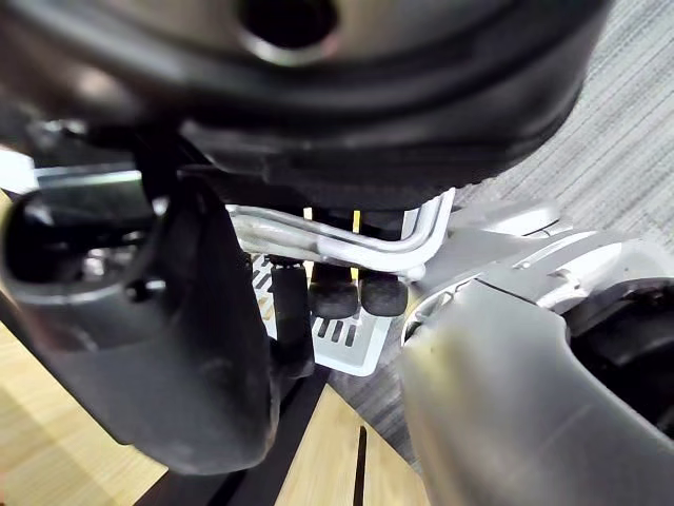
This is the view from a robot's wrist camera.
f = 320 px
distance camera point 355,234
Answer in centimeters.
9.1
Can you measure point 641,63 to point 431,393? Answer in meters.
0.773
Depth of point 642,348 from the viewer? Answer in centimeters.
11.8
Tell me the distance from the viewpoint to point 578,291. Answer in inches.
5.1
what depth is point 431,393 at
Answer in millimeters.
116
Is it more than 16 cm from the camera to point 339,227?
no
